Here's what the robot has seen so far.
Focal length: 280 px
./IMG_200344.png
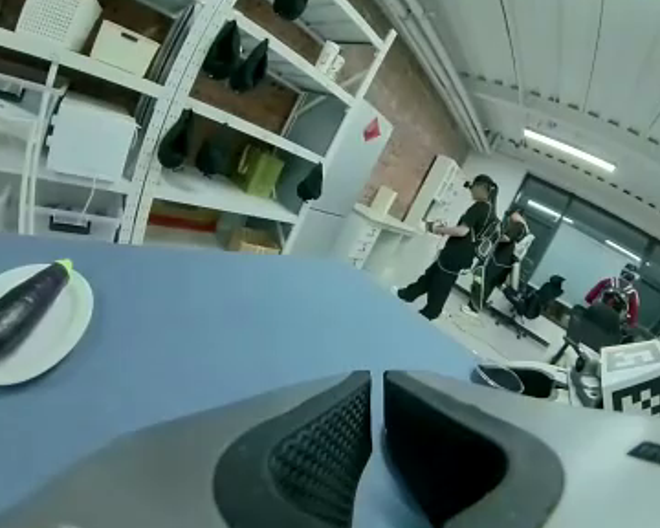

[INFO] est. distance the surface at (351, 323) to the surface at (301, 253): 5 feet
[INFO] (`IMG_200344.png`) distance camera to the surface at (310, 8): 4 feet
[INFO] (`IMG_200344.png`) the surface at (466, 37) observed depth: 7 feet
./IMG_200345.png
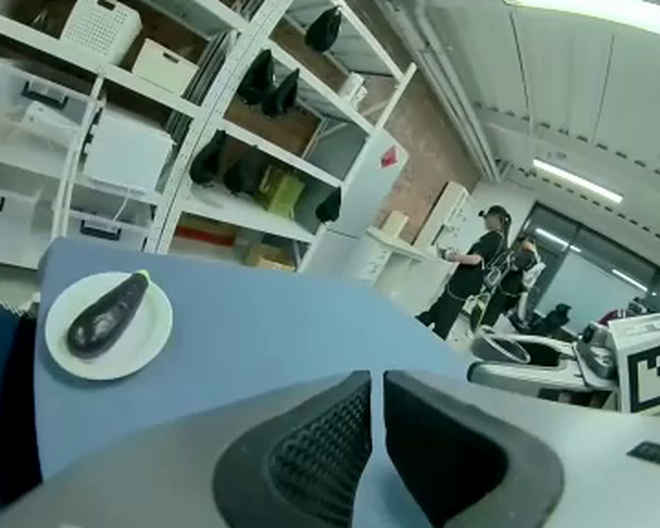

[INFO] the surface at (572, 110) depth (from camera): 6 feet
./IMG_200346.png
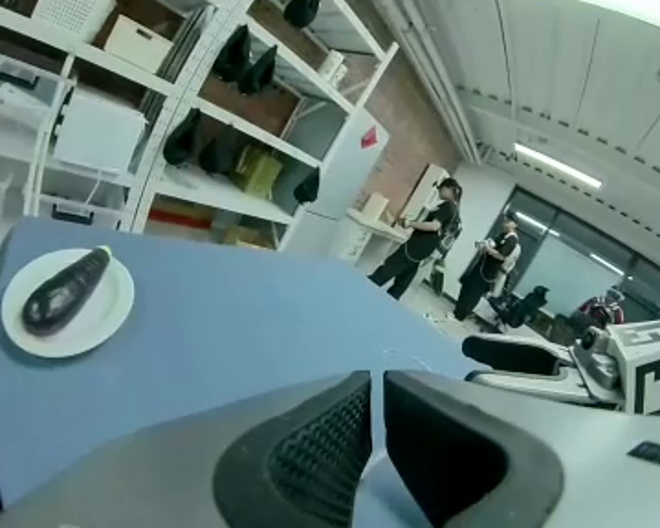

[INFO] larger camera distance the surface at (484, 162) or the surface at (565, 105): the surface at (484, 162)
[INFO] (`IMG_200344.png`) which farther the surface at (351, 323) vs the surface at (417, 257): the surface at (417, 257)
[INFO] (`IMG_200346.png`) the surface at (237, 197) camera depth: 5 feet
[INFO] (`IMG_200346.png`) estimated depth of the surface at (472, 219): 15 feet
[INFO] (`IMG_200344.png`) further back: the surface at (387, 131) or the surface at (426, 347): the surface at (387, 131)
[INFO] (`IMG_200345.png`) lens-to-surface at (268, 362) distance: 1 foot
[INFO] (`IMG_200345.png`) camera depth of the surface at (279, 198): 6 feet
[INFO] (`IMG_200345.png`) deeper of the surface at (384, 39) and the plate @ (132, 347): the surface at (384, 39)
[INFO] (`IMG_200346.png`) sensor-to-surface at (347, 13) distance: 4 feet
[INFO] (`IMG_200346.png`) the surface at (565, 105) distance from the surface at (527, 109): 2 feet
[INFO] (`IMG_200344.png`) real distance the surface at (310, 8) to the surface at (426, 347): 6 feet
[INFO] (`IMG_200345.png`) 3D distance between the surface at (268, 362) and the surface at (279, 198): 5 feet
